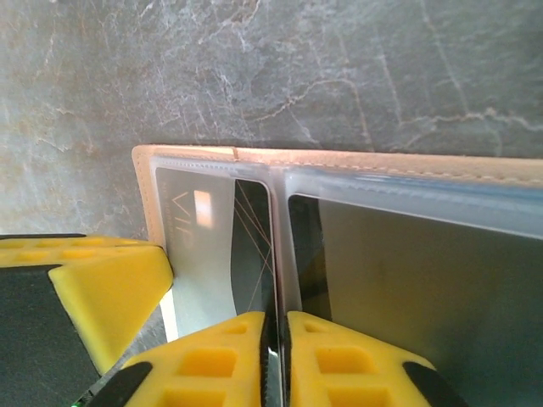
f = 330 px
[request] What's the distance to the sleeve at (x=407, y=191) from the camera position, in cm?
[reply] 6.0 centimetres
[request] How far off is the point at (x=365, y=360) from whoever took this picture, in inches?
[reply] 2.7 inches
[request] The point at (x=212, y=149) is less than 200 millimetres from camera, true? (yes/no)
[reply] yes
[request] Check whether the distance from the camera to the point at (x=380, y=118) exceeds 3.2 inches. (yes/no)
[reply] no
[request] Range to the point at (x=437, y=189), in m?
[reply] 0.057 metres
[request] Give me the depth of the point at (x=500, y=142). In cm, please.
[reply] 5.3 centimetres
